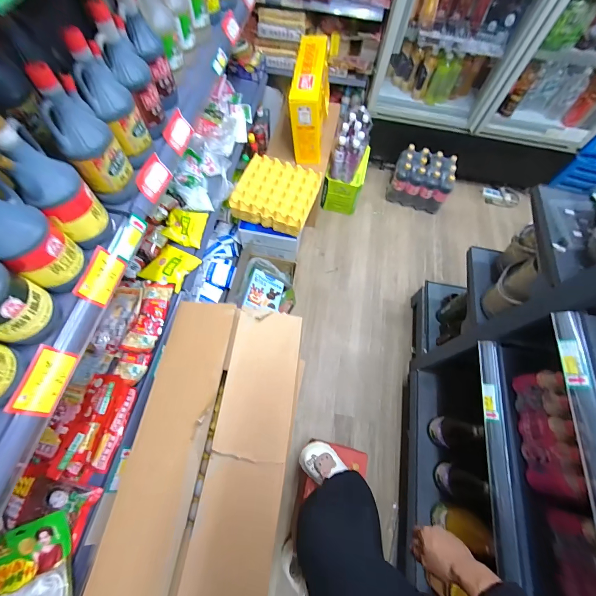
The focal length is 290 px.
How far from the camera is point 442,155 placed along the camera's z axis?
1591 millimetres

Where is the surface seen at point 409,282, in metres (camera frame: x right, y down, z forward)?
(0.568, -0.080, 1.472)

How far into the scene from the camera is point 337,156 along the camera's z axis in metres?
1.35

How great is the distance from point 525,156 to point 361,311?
1288mm

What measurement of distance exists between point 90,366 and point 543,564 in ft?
3.60

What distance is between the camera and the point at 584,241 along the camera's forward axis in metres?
0.69

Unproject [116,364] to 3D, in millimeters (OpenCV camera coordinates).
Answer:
(-484, 178, 771)

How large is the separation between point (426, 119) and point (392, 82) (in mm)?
260

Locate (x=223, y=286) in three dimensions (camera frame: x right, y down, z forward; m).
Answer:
(-0.312, -0.047, 1.208)

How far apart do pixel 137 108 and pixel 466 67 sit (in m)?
1.69

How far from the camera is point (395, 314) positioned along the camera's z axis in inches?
54.87

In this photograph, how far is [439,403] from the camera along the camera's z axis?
107.6cm

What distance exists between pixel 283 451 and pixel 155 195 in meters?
0.59

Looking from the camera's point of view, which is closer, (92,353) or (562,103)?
(92,353)

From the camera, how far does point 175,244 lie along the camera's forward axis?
2.953 ft

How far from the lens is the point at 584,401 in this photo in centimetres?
53.2

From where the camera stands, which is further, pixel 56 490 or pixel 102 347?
pixel 102 347

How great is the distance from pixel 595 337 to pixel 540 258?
23.5 cm

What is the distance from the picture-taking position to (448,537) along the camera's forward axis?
47.9cm

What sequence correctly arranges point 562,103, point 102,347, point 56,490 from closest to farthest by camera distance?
1. point 56,490
2. point 102,347
3. point 562,103

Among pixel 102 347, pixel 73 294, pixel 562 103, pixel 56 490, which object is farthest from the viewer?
pixel 562 103

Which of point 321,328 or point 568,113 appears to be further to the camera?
point 568,113

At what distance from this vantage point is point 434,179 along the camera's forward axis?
1514 mm
